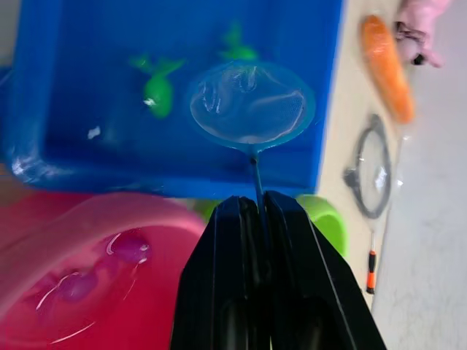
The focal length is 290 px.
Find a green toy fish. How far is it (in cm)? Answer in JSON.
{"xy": [157, 91], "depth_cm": 18.1}
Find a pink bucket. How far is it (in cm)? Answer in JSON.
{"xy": [125, 297], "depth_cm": 17.8}
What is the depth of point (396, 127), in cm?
59.8
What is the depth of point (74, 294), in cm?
16.0
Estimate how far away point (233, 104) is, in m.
0.17
